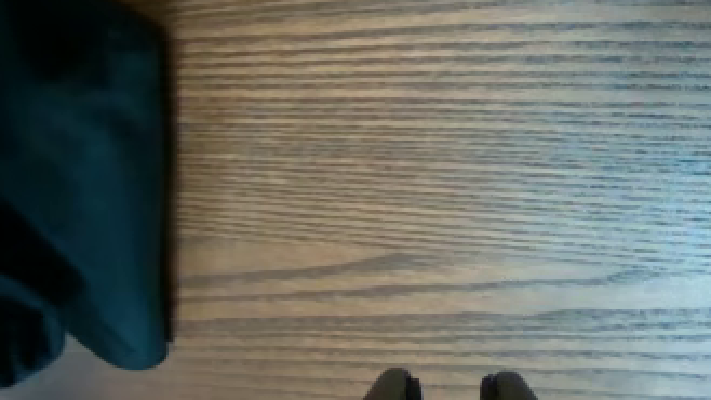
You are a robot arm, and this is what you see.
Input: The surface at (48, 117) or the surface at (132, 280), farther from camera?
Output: The surface at (132, 280)
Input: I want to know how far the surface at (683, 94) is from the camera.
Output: 15.8 cm
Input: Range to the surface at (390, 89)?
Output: 19.8 cm
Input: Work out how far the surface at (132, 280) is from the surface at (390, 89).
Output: 13.3 cm
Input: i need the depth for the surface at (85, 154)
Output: 23.1 cm
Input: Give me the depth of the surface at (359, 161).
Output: 21.7 cm
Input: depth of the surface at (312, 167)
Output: 22.7 cm
